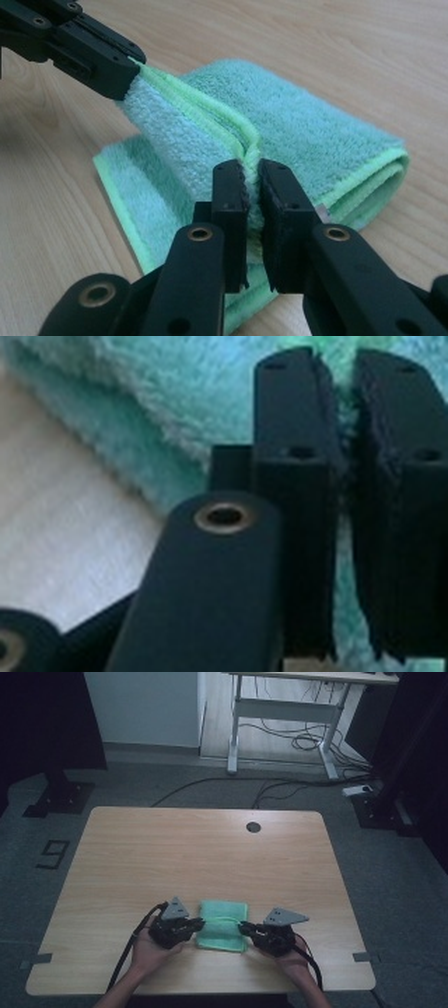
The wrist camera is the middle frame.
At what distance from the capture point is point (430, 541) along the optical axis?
0.256 feet

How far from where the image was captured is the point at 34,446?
0.160 meters

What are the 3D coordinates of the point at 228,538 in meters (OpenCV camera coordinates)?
(0.001, 0.003, 0.072)

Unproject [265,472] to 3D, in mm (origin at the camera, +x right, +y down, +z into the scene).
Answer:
(5, -4, 80)

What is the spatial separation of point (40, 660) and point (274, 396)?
0.153 feet

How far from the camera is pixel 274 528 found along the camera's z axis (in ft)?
0.238

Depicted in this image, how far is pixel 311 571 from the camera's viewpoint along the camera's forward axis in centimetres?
8.4

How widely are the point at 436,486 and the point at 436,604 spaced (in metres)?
0.014

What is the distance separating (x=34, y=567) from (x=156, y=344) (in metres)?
0.051

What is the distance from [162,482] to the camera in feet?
0.498

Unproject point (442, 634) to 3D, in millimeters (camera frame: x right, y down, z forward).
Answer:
(25, 15, 82)

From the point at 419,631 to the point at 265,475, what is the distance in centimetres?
2.5

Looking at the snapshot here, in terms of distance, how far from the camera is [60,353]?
0.154 m

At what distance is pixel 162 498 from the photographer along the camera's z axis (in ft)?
0.498

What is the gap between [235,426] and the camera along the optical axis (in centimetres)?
13.0

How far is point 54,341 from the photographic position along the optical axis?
0.152m

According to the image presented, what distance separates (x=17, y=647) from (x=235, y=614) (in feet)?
0.060
